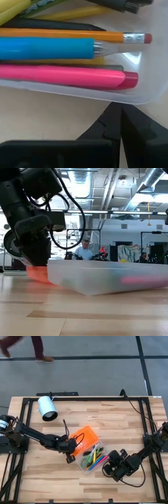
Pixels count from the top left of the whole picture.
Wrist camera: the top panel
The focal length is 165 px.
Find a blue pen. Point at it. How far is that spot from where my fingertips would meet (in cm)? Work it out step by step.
Where the fingertips would meet: at (120, 106), depth ≈ 10.9 cm
Blue pen: at (17, 47), depth ≈ 9.3 cm
Ahead = object depth − fingertip depth = 9.3 − 10.9 = -1.6 cm
Right of the fingertips ≈ -6.0 cm
Down from the fingertips ≈ -3.6 cm
Distance = √(ahead² + right² + down²) = √((-1.6)² + (-6.0)² + (-3.6)²) = 7.2 cm
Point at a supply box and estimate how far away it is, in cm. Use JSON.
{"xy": [160, 82], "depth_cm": 11.1}
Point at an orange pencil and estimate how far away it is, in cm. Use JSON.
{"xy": [58, 34], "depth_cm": 10.2}
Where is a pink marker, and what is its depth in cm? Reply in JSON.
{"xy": [38, 74], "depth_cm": 9.4}
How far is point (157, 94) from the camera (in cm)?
10.9
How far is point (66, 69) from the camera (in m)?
0.095
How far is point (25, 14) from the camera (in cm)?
10.9
